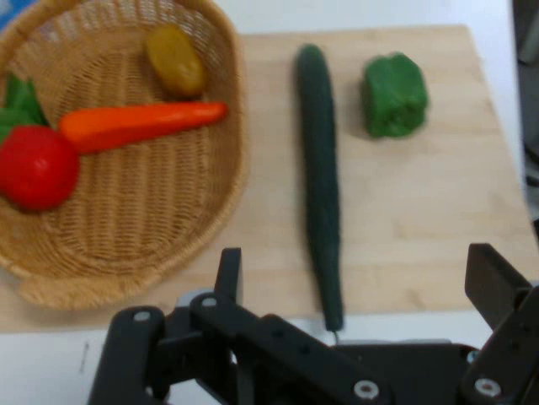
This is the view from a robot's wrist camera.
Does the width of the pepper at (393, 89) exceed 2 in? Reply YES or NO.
YES.
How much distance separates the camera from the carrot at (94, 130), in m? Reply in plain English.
The camera is separated from the carrot at (94, 130) by 0.531 m.
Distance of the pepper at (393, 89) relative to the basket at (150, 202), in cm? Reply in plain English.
The basket at (150, 202) and the pepper at (393, 89) sit about 28.0 cm from each other.
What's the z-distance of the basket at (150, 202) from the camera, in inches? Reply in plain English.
Looking through the camera, the basket at (150, 202) is about 21.0 in away.
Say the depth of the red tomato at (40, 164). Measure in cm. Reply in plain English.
The camera is separated from the red tomato at (40, 164) by 48.2 cm.
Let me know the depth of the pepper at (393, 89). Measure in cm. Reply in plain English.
The z-distance from the camera to the pepper at (393, 89) is 53.4 cm.
